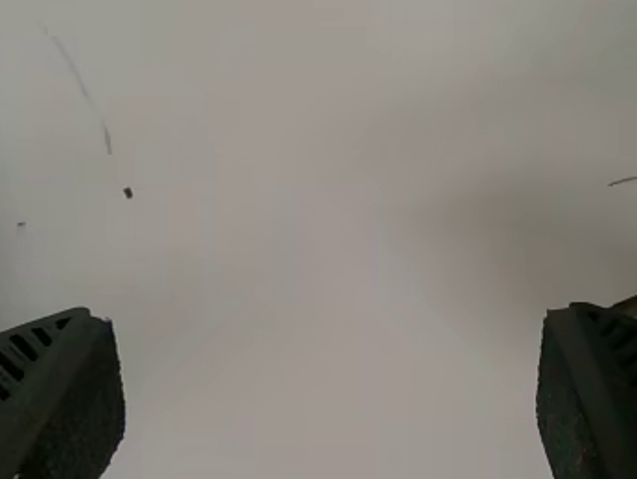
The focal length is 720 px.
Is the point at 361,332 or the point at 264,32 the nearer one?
the point at 361,332

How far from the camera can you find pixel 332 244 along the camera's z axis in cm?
35.9

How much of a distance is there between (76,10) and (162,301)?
0.19 metres

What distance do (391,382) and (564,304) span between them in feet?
0.29

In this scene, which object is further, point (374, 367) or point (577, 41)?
point (577, 41)

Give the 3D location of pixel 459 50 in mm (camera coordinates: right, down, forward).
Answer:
(77, -102, 388)

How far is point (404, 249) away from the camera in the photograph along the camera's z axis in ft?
1.16

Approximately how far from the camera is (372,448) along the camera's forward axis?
12.63 inches

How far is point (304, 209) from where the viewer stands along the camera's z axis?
14.47 inches

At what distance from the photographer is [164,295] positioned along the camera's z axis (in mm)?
362

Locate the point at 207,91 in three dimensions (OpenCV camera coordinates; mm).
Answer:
(-60, -81, 401)

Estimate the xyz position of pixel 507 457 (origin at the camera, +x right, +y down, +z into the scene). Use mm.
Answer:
(84, 97, 311)

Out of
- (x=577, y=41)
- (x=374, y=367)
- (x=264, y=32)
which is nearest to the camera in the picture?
(x=374, y=367)

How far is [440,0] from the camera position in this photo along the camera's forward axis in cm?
40.1

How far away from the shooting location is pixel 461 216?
354 mm

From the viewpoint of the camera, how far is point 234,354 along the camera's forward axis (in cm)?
34.6

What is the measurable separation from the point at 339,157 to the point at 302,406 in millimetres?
128

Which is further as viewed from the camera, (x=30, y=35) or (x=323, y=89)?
(x=30, y=35)

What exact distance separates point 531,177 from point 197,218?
17.1 centimetres

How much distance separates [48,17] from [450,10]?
0.23 meters

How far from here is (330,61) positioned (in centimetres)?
39.7

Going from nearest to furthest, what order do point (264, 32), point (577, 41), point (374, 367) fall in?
1. point (374, 367)
2. point (577, 41)
3. point (264, 32)
